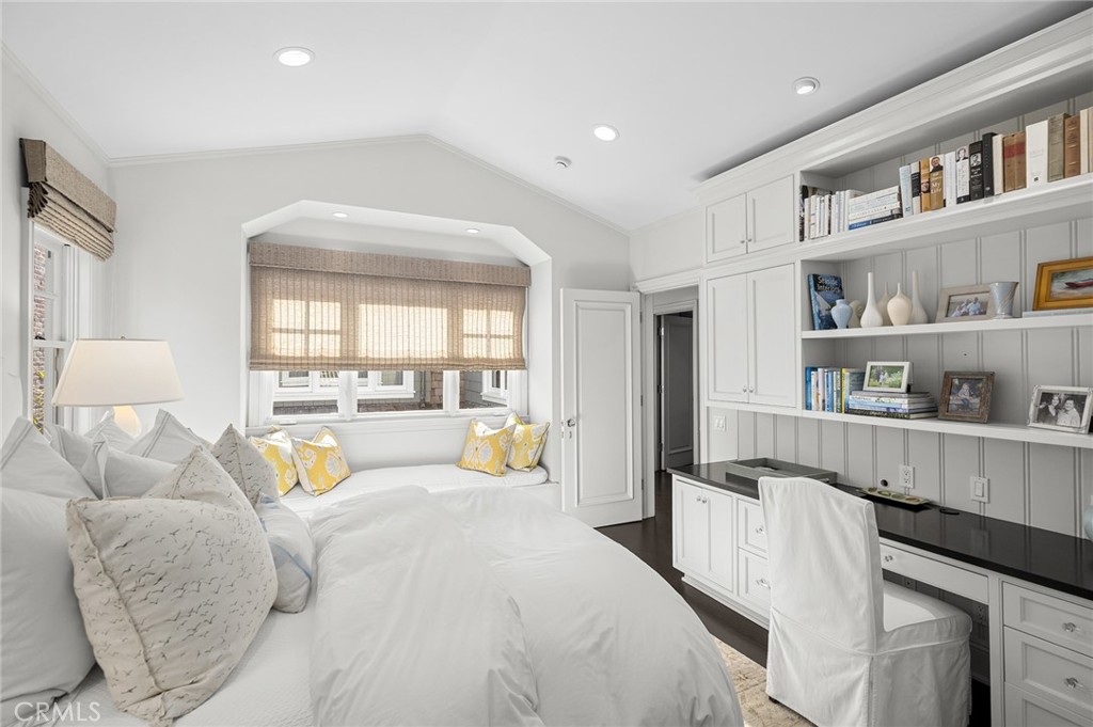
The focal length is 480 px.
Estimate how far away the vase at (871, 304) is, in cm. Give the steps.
Opposite edges: (868, 272), (874, 328)
Physical span ~ 29.4 cm
Span in pixels = sqrt((874 - 868)**2 + (328 - 272)**2) = 56 px
Distance = focal length * physical span / span in pixels = 480 * 29.4 / 56 = 252.0 cm
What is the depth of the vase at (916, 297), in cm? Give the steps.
Opposite edges: (916, 271), (916, 324)
Physical span ~ 27.3 cm
Span in pixels = 324 - 271 = 53 px
Distance = focal length * physical span / span in pixels = 480 * 27.3 / 53 = 247.2 cm
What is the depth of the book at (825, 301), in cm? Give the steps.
Opposite edges: (824, 273), (829, 329)
Physical span ~ 31.7 cm
Span in pixels = sqrt((829 - 824)**2 + (329 - 273)**2) = 56 px
Distance = focal length * physical span / span in pixels = 480 * 31.7 / 56 = 271.7 cm
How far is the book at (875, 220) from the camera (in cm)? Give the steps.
Opposite edges: (848, 226), (901, 215)
Physical span ~ 27.5 cm
Span in pixels = sqrt((901 - 848)**2 + (226 - 215)**2) = 54 px
Distance = focal length * physical span / span in pixels = 480 * 27.5 / 54 = 244.4 cm
